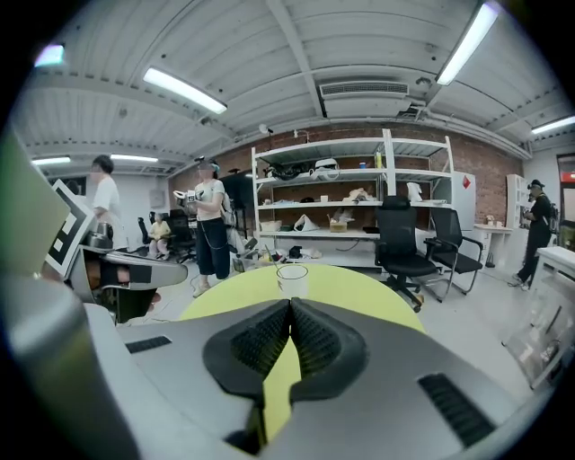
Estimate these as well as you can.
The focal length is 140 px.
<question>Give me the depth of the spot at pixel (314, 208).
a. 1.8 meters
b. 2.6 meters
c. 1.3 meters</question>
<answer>b</answer>
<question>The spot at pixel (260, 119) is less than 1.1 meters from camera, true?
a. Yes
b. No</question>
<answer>b</answer>
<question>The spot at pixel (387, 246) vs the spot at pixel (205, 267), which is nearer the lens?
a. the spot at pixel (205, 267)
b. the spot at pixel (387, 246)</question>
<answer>b</answer>
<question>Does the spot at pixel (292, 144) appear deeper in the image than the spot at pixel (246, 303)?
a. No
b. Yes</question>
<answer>b</answer>
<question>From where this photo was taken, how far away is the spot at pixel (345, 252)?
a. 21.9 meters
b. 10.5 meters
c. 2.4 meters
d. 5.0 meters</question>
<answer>c</answer>
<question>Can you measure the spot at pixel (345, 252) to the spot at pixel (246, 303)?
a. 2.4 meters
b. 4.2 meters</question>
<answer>a</answer>
